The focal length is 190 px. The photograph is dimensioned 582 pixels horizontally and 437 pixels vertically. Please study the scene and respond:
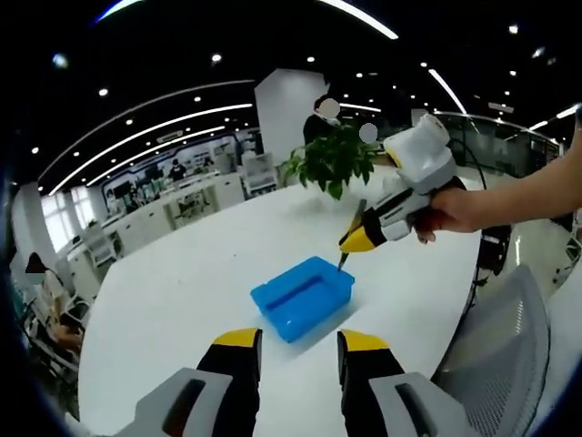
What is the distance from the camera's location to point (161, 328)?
1.086ft

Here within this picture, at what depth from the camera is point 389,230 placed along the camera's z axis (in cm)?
20.4

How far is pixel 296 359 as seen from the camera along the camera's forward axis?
0.876 feet

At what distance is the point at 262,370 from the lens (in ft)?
0.823

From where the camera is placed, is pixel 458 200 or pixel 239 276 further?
pixel 239 276

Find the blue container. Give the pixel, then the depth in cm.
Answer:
[314, 320], 31.2 cm

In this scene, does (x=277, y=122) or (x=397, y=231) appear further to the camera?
(x=277, y=122)

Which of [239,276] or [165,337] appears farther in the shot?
[239,276]

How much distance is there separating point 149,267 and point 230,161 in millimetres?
2950

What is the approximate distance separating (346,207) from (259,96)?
11.322 ft

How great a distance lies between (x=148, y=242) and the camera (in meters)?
1.976

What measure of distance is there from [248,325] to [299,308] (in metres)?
0.108

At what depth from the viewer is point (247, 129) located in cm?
462.1

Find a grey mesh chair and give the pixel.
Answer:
(509, 336)

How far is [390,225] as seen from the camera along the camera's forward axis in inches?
7.87

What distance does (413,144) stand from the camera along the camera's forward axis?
15.4cm

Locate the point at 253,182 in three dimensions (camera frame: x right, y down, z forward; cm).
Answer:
(-71.5, -79.7, 271.0)

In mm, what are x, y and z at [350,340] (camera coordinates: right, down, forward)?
(26, 55, 88)

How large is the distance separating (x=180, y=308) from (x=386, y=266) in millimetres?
526
